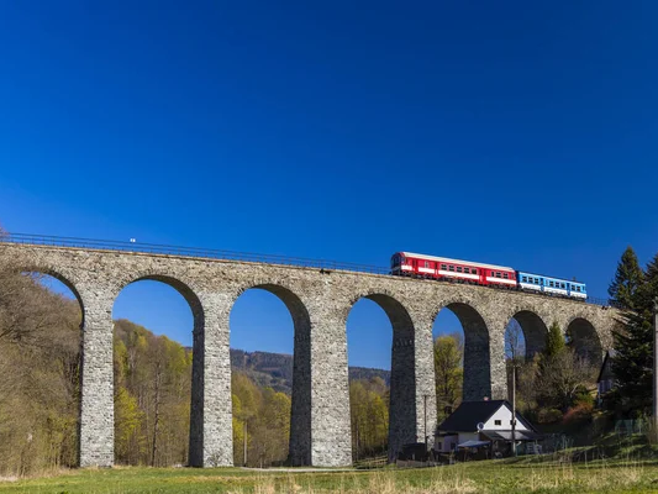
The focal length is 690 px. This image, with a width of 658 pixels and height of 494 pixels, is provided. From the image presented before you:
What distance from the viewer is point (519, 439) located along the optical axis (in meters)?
37.4

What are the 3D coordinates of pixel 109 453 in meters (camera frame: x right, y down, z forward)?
(-9.94, 9.36, 31.10)

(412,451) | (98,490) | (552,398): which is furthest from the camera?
(552,398)

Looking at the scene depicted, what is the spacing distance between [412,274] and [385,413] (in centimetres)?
3368

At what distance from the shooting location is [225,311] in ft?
118

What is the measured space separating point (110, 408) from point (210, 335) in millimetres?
6062

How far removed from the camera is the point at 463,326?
4808 cm

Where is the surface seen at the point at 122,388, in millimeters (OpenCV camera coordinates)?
(-15322, 10507, 51105)

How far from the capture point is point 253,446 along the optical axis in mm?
72973

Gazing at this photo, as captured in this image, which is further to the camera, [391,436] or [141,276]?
[391,436]

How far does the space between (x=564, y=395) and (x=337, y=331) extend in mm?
17732

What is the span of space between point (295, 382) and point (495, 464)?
15836mm

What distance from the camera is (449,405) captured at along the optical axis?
56.6 meters

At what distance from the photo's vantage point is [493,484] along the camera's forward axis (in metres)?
14.9

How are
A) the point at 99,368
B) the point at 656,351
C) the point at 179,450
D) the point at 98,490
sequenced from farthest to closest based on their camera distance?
the point at 179,450
the point at 99,368
the point at 656,351
the point at 98,490

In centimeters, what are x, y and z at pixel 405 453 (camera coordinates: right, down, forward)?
(441, 1193, 3987)

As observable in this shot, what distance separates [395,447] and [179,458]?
2466 centimetres

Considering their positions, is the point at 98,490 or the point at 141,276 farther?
the point at 141,276

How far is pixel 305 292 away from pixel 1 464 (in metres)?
18.9

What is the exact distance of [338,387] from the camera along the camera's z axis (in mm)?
38665

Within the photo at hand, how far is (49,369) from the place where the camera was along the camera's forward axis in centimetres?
3459

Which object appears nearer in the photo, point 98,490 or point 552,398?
point 98,490

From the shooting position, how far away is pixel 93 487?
18847 millimetres
